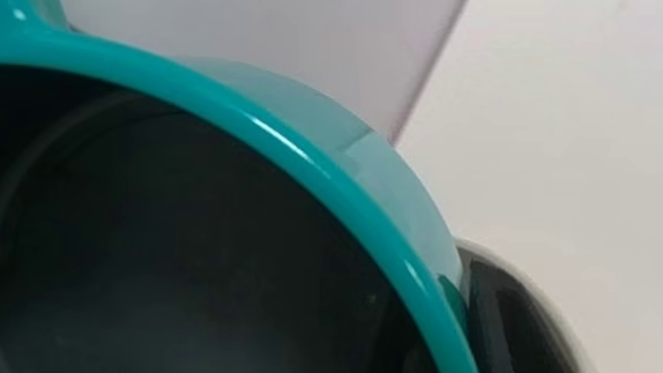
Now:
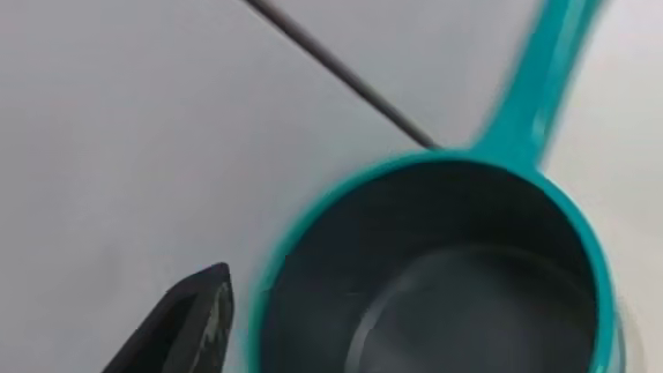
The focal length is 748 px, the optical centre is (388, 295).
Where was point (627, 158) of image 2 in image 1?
[518, 159]
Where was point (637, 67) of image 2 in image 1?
[519, 51]
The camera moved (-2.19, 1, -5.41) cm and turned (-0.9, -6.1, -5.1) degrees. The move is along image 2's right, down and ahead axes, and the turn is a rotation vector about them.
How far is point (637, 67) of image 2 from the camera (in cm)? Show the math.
Match in image 1: (519, 51)
Lens distortion: small
Without the rotation = (519, 51) rotated by (0.9, 6.1, 5.1) degrees = (626, 48)
Shift in y = 48 - 67 = -19 px
Pixels from centre = 48 - 295 = -247 px
Depth = (focal length · move down - pixels from centre · move ahead) / shift = (748 · 1 - (-247) · (-5.41)) / (-19) = (748 - 1336.27) / (-19) = -588.27 / (-19) = 31.0 cm
